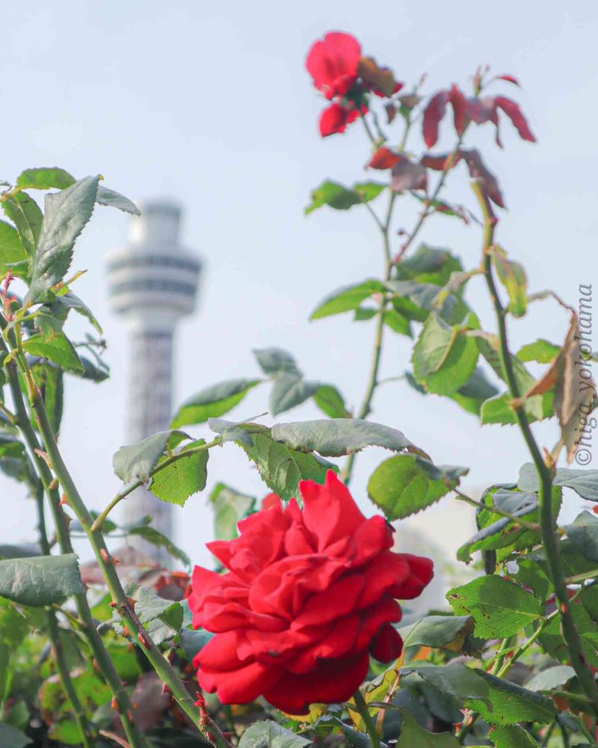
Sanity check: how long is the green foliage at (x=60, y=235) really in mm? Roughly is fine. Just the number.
63
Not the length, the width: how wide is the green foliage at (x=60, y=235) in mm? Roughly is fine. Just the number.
34
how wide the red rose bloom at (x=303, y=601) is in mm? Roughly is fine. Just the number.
95
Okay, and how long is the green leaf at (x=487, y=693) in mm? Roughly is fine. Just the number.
70
